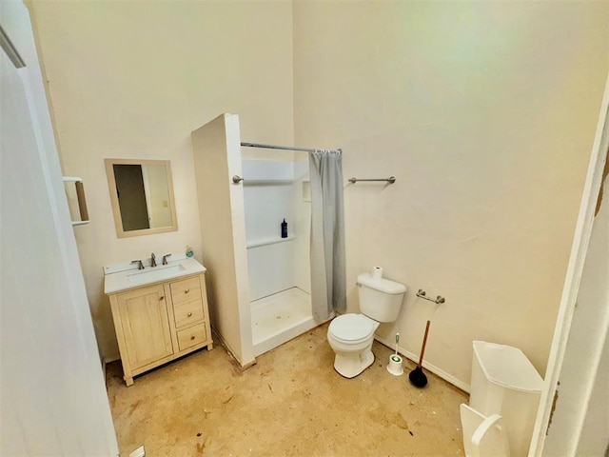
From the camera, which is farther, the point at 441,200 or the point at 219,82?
the point at 219,82

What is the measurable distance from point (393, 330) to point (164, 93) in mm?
2839

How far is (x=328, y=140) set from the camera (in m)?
2.43

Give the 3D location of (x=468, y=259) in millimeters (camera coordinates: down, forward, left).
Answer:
(207, 1638, -1098)

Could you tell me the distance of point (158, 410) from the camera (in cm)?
163

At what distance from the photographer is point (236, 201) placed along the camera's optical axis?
1.75 m

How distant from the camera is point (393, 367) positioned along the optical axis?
1934 mm

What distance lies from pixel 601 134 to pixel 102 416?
6.05ft

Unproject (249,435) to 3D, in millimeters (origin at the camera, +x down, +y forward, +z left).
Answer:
(1248, 1476, 330)

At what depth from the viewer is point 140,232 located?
2.09 m

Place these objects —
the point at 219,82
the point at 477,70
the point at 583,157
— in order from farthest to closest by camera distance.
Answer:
the point at 219,82 → the point at 477,70 → the point at 583,157

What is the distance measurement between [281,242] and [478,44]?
7.63 feet

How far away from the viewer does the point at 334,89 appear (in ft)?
7.50

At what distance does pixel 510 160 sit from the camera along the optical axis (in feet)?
4.62

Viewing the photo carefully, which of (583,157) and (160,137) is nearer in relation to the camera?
(583,157)

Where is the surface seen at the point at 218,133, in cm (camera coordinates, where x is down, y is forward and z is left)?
(-67, 174, 61)

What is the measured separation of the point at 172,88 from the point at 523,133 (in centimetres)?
254

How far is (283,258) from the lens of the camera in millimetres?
2975

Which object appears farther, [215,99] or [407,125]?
[215,99]

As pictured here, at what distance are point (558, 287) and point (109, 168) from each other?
3.06 m

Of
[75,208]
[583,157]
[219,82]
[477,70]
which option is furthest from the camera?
[219,82]

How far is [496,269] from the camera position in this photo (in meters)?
1.53

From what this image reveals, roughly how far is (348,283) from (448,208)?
45.9 inches
